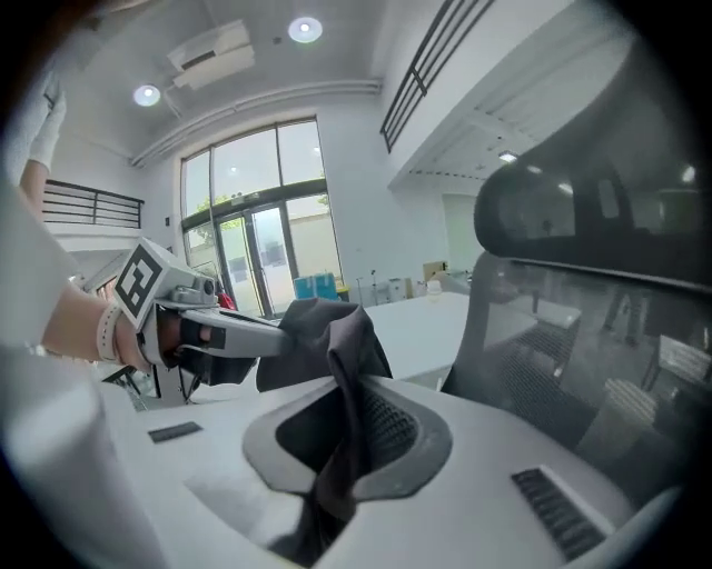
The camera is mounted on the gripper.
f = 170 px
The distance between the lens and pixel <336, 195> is 285.8 cm.
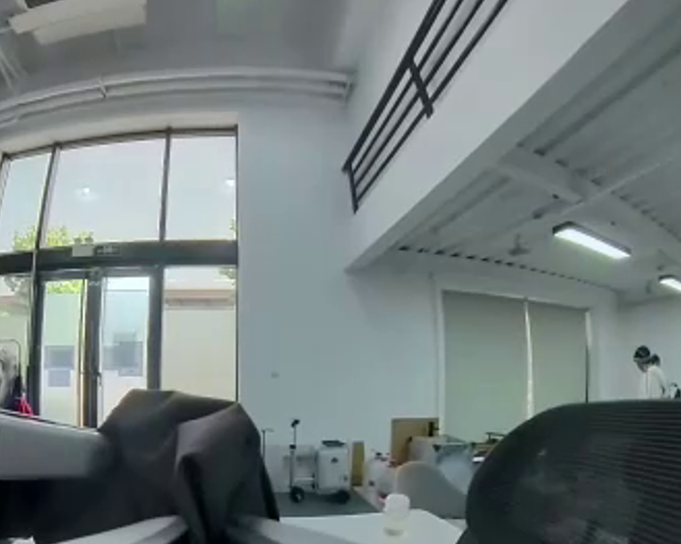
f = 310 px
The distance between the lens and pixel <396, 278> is 373.6 cm.
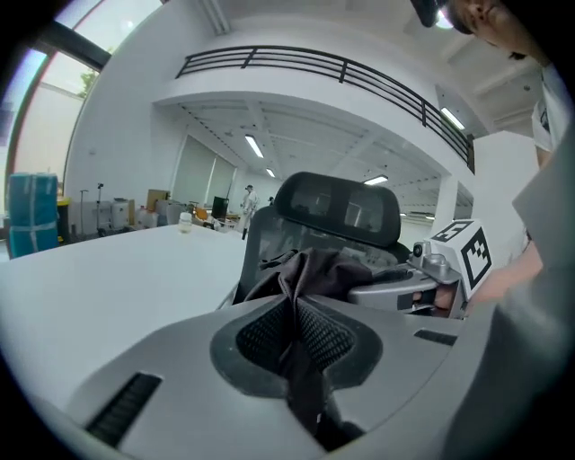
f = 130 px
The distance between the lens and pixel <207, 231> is 80.7 cm.
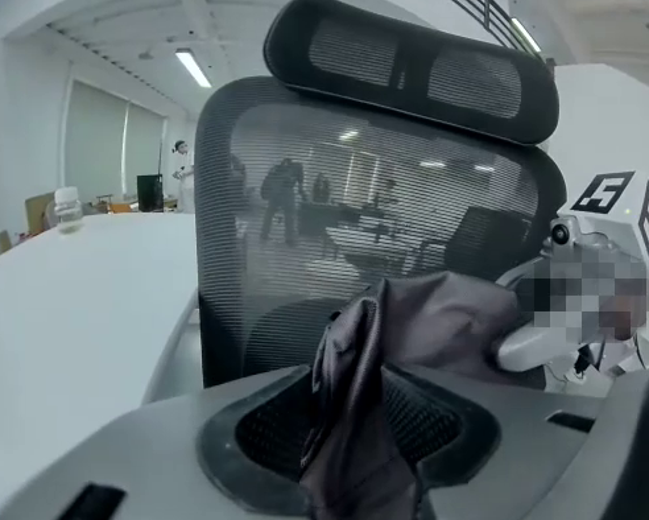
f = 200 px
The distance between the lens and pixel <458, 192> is 21.7 cm.
